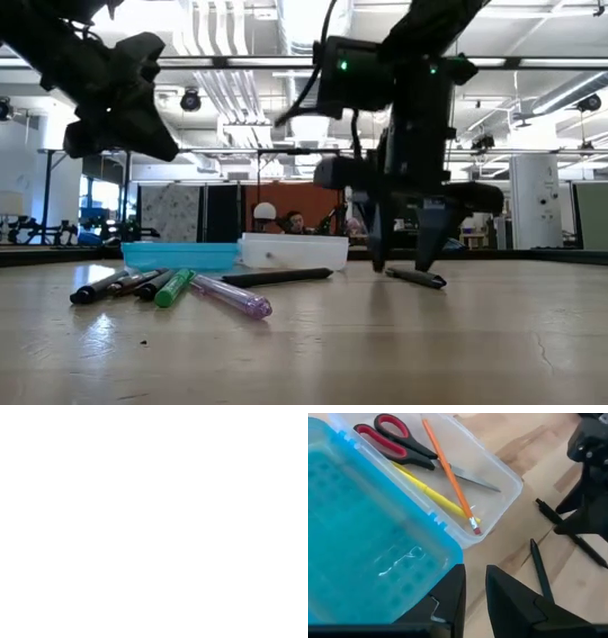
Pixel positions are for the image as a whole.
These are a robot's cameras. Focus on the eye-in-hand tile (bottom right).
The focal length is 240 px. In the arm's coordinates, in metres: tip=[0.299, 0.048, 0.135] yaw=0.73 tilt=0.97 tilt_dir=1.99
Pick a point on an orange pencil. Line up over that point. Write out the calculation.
Orange pencil: at (449, 473)
Where the gripper would land: (402, 627)
Gap right in the image ≈ 0.031 m
Gap up in the image ≈ 0.188 m
Image right, in the arm's axes = (cos(yaw), sin(yaw)) = (cos(0.73), sin(0.73)) = (0.745, 0.667)
Image up, in the arm's axes = (-sin(yaw), cos(yaw)) = (-0.667, 0.745)
Move = gap right × image right + gap up × image up = 0.031 × (0.745, 0.667) + 0.188 × (-0.667, 0.745) = (-0.102, 0.161) m
Target = tip + move = (0.299, 0.048) + (-0.102, 0.161) = (0.197, 0.209) m
Length of the move = √((-0.102)² + 0.161²) = 0.191 m
Already lined up (within 0.02 m)? 0.191 ≥ 0.02, so no
